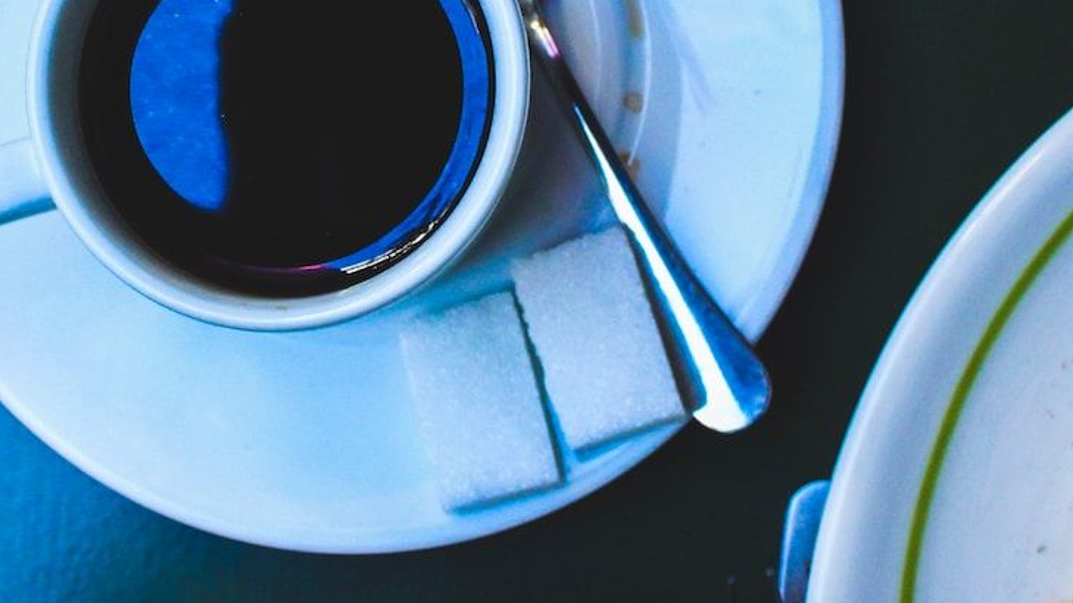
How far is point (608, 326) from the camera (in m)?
0.455
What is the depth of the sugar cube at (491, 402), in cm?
45.6
